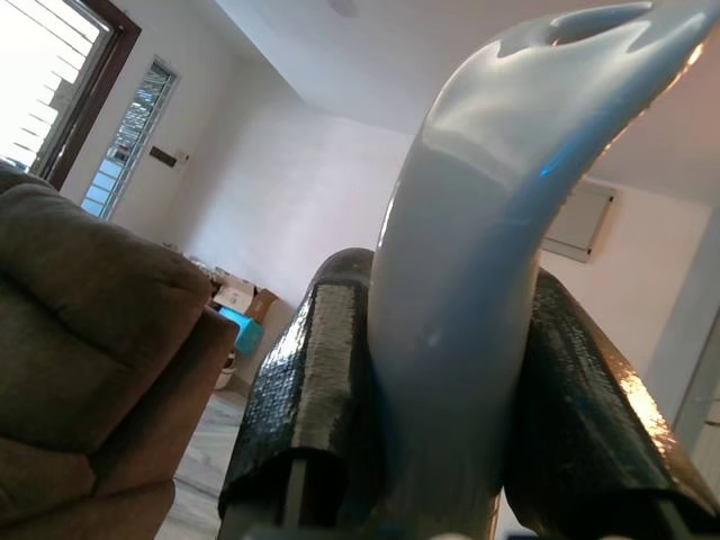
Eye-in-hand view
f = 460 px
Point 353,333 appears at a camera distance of 6.2 cm.
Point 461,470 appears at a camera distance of 6.2 cm.
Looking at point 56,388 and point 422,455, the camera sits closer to point 422,455.
